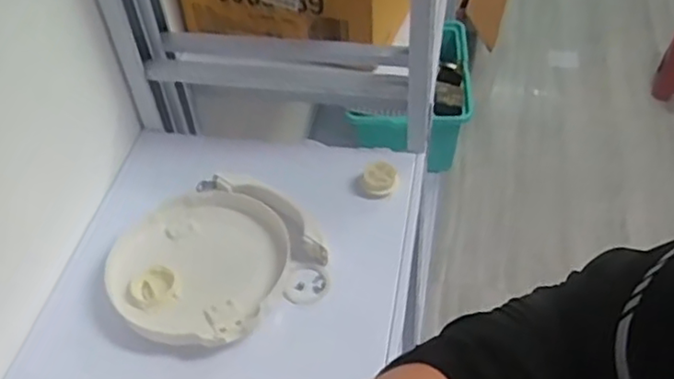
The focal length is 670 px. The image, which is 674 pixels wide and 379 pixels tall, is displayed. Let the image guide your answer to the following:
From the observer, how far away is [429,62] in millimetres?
908

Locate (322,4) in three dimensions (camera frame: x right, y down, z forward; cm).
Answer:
(-2.2, -28.0, 101.5)

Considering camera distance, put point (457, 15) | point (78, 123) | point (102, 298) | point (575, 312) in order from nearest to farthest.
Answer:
point (575, 312) < point (102, 298) < point (78, 123) < point (457, 15)

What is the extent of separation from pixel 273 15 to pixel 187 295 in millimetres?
499

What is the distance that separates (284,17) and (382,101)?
232mm

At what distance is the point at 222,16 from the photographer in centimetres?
109.3

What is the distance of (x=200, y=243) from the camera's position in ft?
2.748

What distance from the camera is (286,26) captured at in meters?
1.060

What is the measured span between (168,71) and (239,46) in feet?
0.356

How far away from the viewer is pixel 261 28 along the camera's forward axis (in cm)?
108.8

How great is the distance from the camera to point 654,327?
0.391 m

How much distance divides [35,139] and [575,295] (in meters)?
0.687

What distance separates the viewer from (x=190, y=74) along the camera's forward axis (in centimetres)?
96.3

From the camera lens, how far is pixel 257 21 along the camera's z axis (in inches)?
42.61

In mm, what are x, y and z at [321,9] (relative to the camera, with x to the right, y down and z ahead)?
(-23, -274, 1023)

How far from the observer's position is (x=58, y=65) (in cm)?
82.7

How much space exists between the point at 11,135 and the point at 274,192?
32.5 centimetres

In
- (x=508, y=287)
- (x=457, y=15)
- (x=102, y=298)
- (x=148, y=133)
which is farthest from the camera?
(x=457, y=15)

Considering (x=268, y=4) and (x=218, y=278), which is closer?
(x=218, y=278)

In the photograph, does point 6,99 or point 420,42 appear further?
point 420,42

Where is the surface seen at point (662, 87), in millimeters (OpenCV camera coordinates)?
(1094, -342, 2260)

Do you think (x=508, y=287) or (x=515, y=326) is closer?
(x=515, y=326)

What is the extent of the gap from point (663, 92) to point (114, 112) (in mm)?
1959
